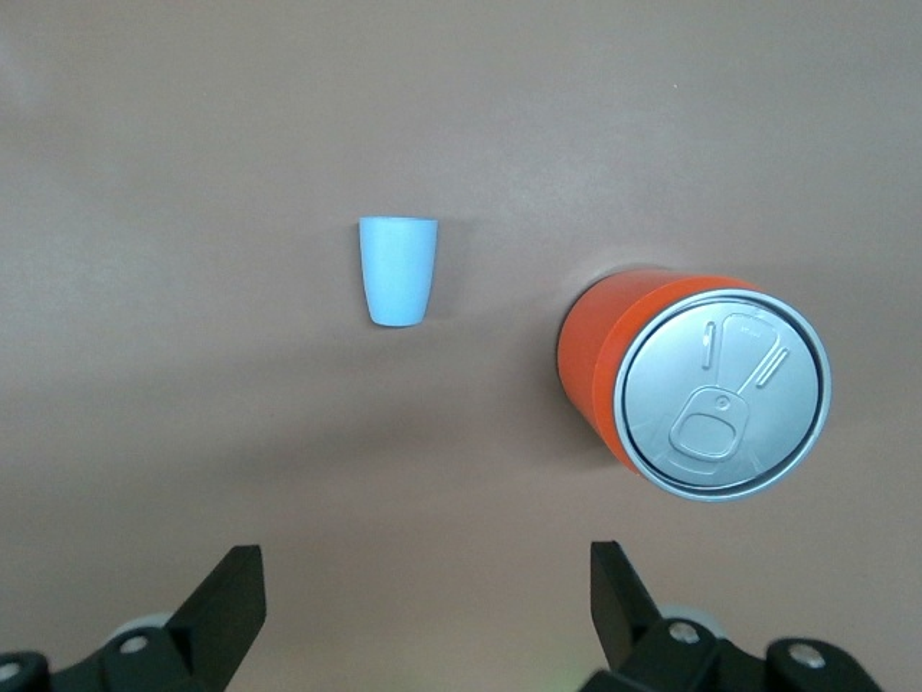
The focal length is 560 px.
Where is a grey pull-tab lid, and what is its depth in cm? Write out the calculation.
Position in the image: (722, 385)
Endpoints: (631, 455), (814, 332)
Span in pixels = sqrt((814 - 631)^2 + (455 - 332)^2) = 220 px
Real span ≈ 16.3 cm
Depth = focal length * real span / span in pixels = 560 * 16.3 / 220 = 41.5 cm
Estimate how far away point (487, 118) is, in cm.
57.7
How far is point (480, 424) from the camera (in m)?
0.635
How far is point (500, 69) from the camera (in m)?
0.568
